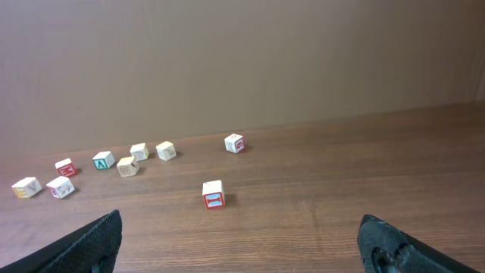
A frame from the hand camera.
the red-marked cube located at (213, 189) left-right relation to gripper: left
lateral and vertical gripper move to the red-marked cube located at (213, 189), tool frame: 43 millimeters left / 164 millimeters down
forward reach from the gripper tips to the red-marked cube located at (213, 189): 240 millimeters
